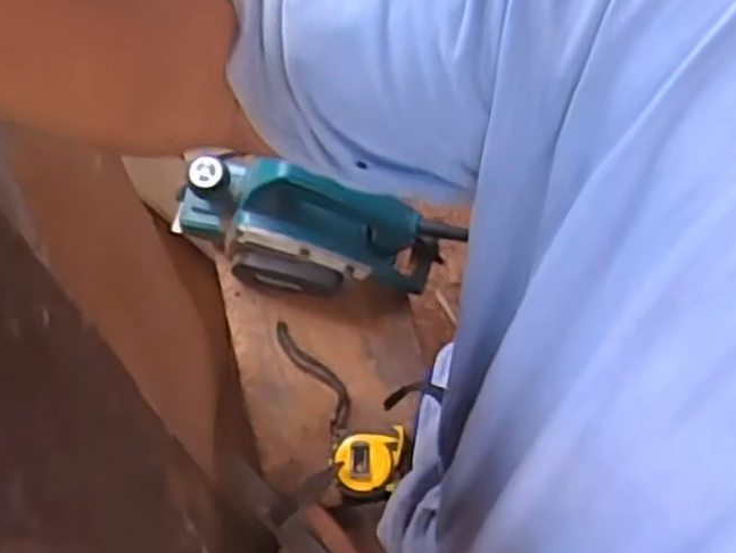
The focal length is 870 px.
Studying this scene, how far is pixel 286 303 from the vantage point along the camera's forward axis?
2.896 ft

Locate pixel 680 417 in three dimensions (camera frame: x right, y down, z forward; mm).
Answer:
(90, 41, 255)

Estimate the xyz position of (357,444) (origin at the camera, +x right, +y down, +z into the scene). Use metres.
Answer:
(-0.010, 0.159, 0.809)

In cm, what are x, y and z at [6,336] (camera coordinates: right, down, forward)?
(-15.9, 2.6, 37.4)

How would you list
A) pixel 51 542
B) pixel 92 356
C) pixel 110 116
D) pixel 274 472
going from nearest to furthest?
pixel 110 116 → pixel 51 542 → pixel 92 356 → pixel 274 472

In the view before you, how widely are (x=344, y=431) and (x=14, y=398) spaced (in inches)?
18.99

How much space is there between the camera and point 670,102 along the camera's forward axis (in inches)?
9.52

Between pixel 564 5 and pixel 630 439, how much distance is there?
0.430 ft

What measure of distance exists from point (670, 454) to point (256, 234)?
24.24 inches

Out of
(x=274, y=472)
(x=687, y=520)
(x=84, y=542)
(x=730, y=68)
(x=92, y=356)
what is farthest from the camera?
(x=274, y=472)

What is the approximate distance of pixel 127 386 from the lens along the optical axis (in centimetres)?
57.8

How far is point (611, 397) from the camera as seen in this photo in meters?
0.281

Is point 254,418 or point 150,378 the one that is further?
point 254,418

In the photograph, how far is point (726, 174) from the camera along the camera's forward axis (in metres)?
0.233

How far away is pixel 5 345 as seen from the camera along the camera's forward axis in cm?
37.1

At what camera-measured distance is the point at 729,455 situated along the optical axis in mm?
243

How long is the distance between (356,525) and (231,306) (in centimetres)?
26.2

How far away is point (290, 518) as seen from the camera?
807mm

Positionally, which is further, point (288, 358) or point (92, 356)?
point (288, 358)

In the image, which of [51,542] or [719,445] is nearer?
[719,445]

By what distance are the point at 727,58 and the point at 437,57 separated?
8.5 centimetres

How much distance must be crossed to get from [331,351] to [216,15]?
0.572m

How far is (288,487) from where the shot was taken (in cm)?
83.2
